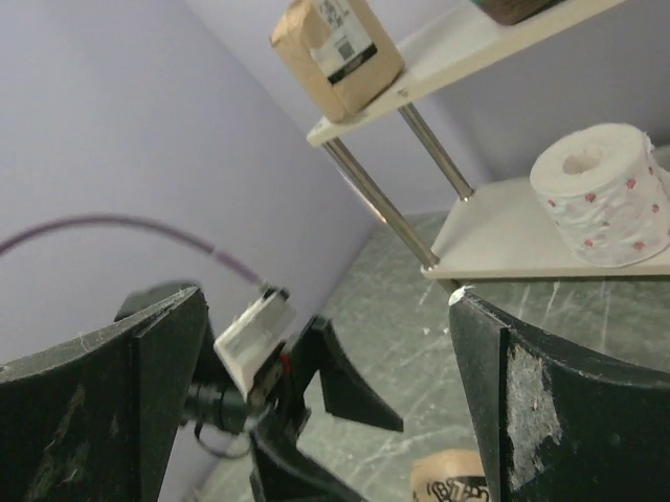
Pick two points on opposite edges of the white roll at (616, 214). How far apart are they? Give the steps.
Real size ≈ 15.4 cm
Endpoints: (576, 133), (640, 261)
Apparent size = sqrt((640 - 576)^2 + (261 - 133)^2) = 143 px
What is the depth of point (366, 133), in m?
0.849
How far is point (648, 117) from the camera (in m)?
0.528
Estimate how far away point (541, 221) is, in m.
0.569
